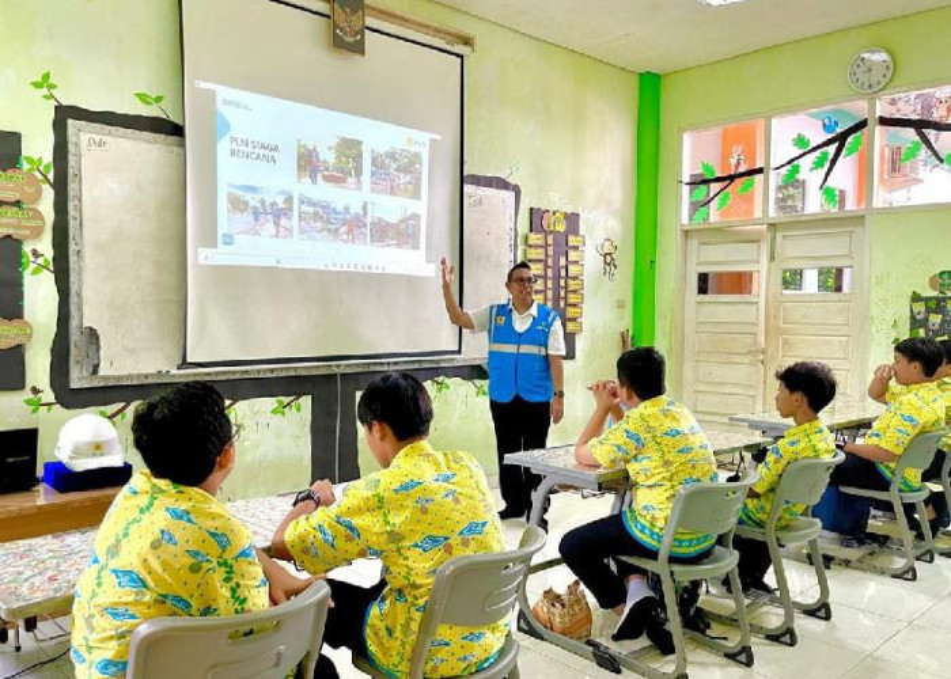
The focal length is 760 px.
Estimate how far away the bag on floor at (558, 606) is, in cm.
291.6
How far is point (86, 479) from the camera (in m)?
3.068
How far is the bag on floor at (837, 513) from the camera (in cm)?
412.5
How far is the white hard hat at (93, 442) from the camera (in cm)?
304.3
